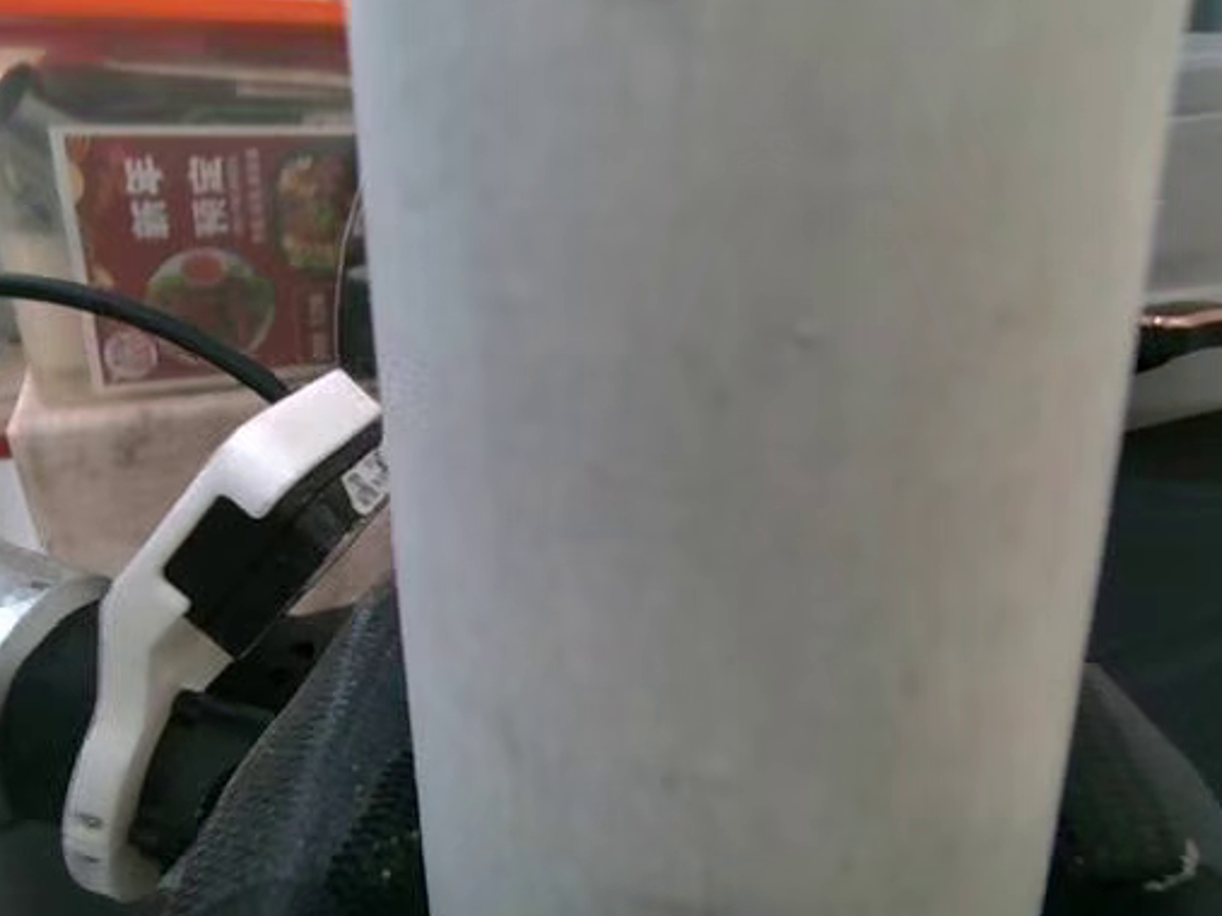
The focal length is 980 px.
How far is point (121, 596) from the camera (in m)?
0.180
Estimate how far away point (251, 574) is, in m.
0.174
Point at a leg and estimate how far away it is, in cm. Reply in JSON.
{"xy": [779, 497], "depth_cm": 5.2}
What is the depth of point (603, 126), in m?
0.050
